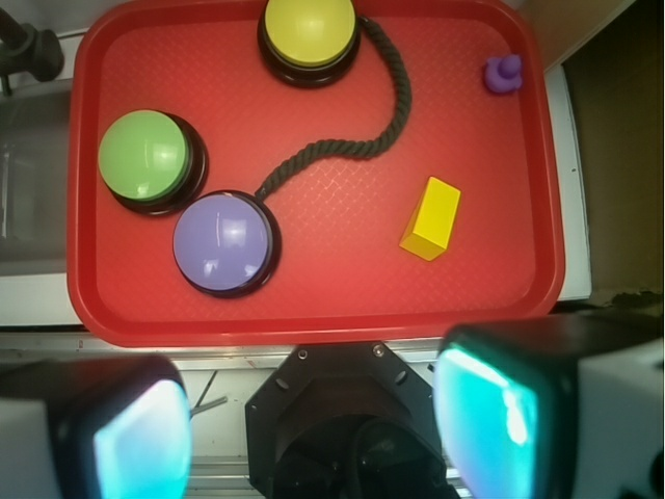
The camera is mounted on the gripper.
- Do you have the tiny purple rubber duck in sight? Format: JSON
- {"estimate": true}
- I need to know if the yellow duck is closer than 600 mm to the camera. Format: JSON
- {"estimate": null}
